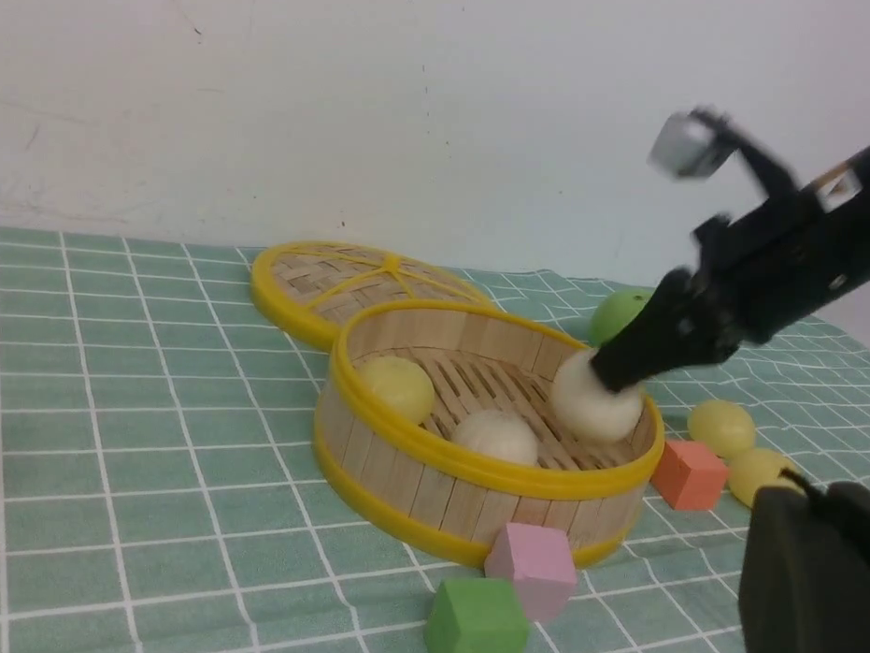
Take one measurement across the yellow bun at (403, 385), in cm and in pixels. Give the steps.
Actual size ≈ 4.8 cm
Opposite edges: (368, 360), (433, 406)
Size in pixels = √((433 − 368)² + (406 − 360)²) = 80 px
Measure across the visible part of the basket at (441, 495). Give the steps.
Actual size ≈ 19.5 cm
Opposite edges: (326, 384), (642, 493)
Size in pixels = √((642 − 326)² + (493 − 384)²) = 334 px
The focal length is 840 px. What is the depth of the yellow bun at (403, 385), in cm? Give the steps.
Distance = focal length × actual size / size in pixels = 840 × 4.8 / 80 = 50.4 cm
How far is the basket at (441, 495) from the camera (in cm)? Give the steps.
Distance = focal length × actual size / size in pixels = 840 × 19.5 / 334 = 49.0 cm
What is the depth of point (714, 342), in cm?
45.2
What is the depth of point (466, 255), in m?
0.908
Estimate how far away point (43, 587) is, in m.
0.361
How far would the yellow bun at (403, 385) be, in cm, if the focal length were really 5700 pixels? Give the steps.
Distance = focal length × actual size / size in pixels = 5700 × 4.8 / 80 = 342.0 cm
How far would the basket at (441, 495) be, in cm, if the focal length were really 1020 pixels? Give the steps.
Distance = focal length × actual size / size in pixels = 1020 × 19.5 / 334 = 59.6 cm
